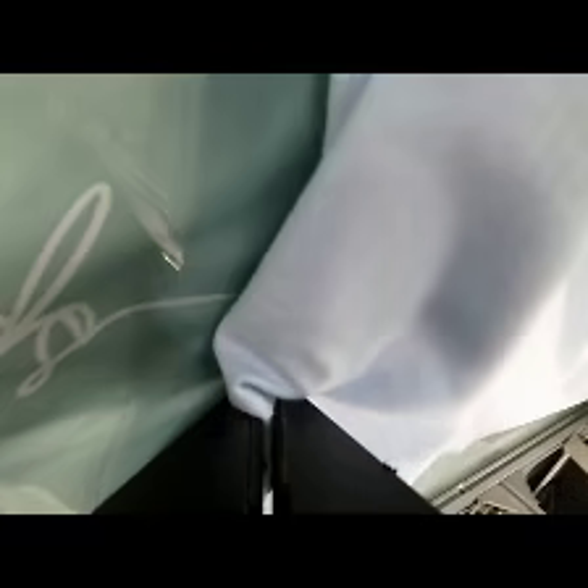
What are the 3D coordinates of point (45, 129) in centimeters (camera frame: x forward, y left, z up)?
(9.9, 3.6, 2.7)

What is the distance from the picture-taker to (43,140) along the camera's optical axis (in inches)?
3.93

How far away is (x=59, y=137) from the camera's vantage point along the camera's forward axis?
101 mm

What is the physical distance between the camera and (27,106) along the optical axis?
0.096 metres

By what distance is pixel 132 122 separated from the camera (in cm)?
10.7

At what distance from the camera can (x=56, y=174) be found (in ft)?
0.342

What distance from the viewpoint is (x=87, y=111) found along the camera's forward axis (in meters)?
0.101

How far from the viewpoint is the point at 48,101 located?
0.097 metres

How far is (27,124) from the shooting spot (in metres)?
0.097

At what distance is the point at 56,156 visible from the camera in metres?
0.103
